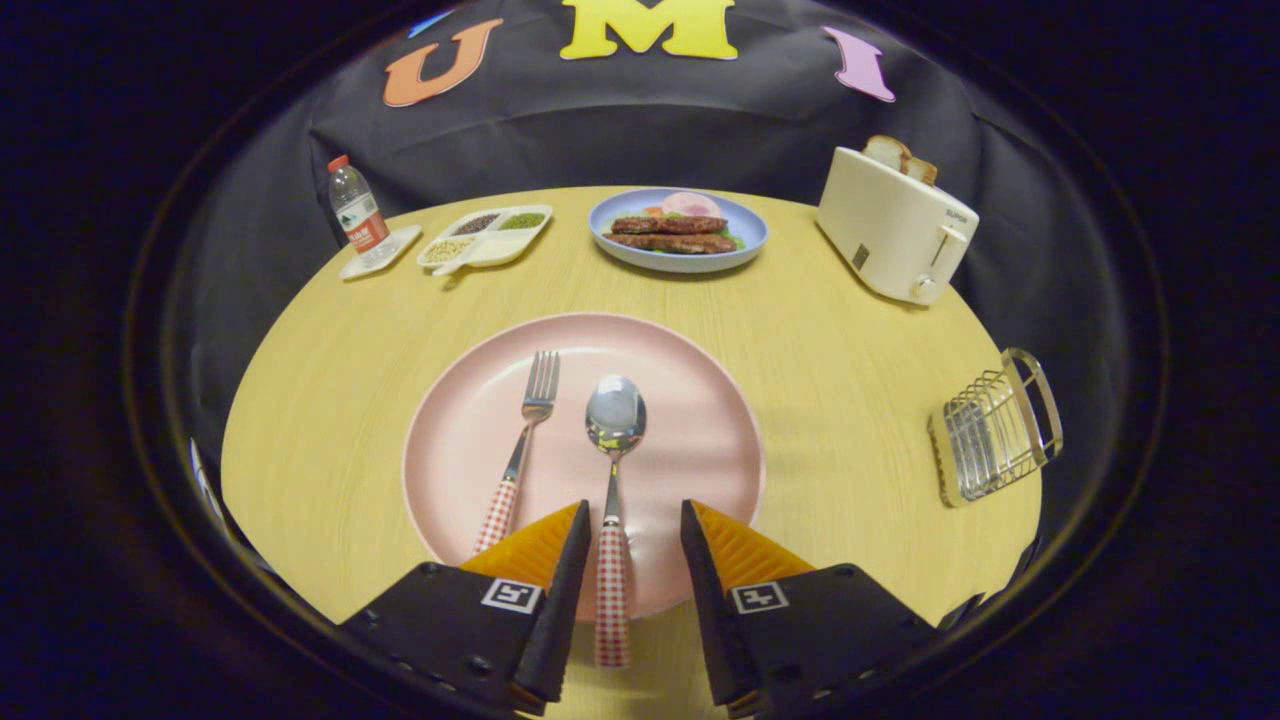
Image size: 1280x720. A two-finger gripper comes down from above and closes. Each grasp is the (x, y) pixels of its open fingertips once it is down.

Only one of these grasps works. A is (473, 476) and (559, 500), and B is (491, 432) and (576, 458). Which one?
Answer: A

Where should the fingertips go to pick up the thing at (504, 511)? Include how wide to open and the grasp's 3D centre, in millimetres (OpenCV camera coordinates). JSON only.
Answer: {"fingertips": [[488, 481], [540, 492]], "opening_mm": 33, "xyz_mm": [-75, 77, 156]}

